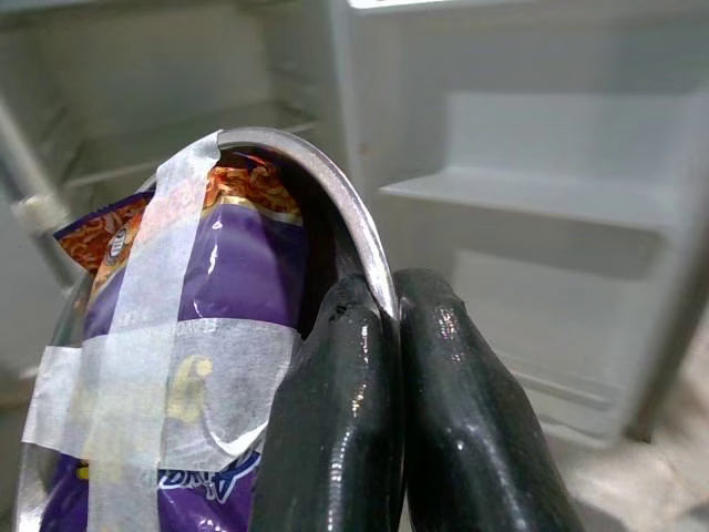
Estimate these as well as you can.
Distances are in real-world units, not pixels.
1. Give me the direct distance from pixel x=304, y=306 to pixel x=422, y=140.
Around 43.9 cm.
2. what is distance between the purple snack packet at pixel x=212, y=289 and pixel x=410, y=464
Around 7.2 cm.
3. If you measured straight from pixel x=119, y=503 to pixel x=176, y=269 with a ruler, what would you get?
Around 6.2 cm.
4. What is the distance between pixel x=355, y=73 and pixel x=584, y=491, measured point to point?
Around 81.0 cm.
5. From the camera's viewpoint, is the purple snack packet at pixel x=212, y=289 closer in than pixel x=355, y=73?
Yep.
